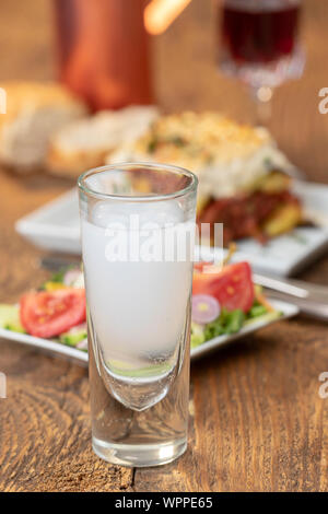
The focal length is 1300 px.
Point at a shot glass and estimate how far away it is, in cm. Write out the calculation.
Position in the image: (139, 307)
Edge pixels: (137, 165), (139, 465)
Size in pixels = √((139 − 137)² + (465 − 165)²) = 300 px
Real size ≈ 11.0 cm
Depth = focal length × real size ÷ size in pixels = 1300 × 11.0 ÷ 300 = 47.7 cm
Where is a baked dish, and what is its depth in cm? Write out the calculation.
Position in the image: (225, 171)
Edge pixels: (151, 127), (300, 219)
Size in pixels = √((300 − 151)² + (219 − 127)²) = 175 px
Real size ≈ 9.8 cm
Depth = focal length × real size ÷ size in pixels = 1300 × 9.8 ÷ 175 = 72.8 cm
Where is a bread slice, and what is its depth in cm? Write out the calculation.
Position in the image: (96, 138)
Edge pixels: (47, 163), (156, 108)
Size in pixels = √((156 − 47)² + (163 − 108)²) = 122 px
Real size ≈ 8.0 cm
Depth = focal length × real size ÷ size in pixels = 1300 × 8.0 ÷ 122 = 85.2 cm
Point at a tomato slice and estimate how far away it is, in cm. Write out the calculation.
Position in the image: (53, 311)
Edge pixels: (21, 318), (84, 303)
Size in pixels = √((84 − 21)² + (318 − 303)²) = 65 px
Real size ≈ 2.9 cm
Depth = focal length × real size ÷ size in pixels = 1300 × 2.9 ÷ 65 = 58.0 cm
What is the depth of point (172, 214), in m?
0.465
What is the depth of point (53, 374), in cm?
56.8
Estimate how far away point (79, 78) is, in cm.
90.8
